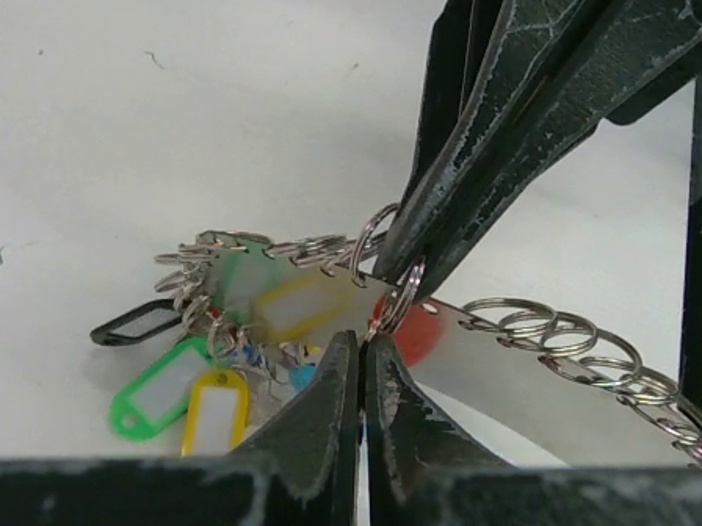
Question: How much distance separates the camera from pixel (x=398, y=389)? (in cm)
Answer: 10 centimeters

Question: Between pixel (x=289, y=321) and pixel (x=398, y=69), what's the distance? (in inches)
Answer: 9 inches

